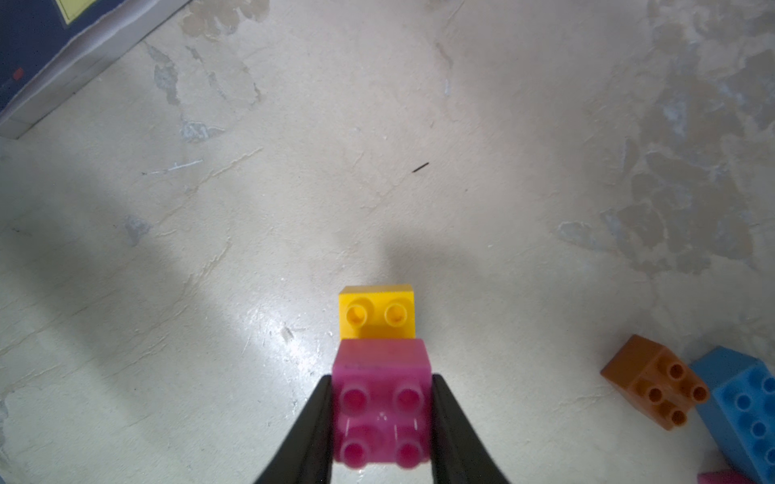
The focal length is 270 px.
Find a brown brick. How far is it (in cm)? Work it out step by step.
Location: (654, 382)
Opposite edges: (634, 406), (678, 358)
Span in pixels = √((678 − 634)² + (406 − 358)²) = 65 px
Real span ≈ 3.3 cm
Depth = focal length × real span / span in pixels = 270 × 3.3 / 65 = 13.7 cm
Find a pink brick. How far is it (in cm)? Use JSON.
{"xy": [382, 419], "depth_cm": 8.7}
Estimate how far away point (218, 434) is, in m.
0.176
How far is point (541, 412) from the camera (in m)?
0.171
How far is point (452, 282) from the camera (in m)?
0.172
